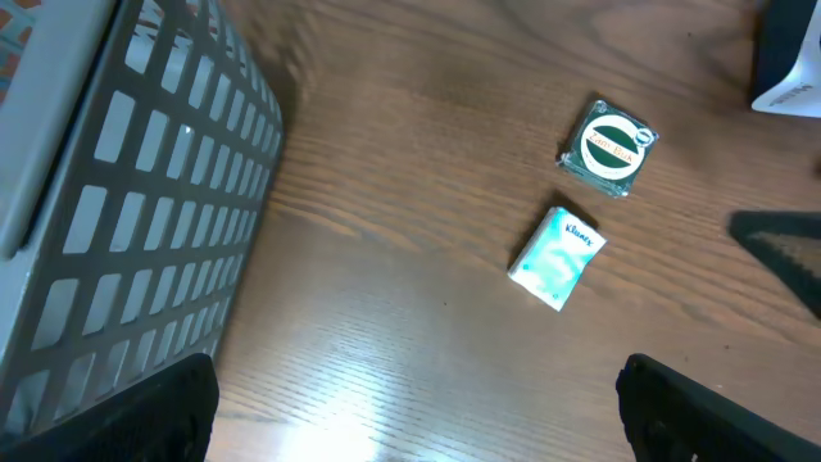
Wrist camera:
[request] Current distance from fingertips to the green-and-white round label? In centimetres, please. Number only.
[reply] 33.6
[request] Left/right offset of the teal tissue pack with respect to the end effector? In centimetres, please. Number only. Use signs: + is right.
[reply] +12.7
[request] How far in front of the tool tip does the teal tissue pack sit along the gripper's axis, ignoring sideways offset? In centimetres, please. Number only.
[reply] 23.8
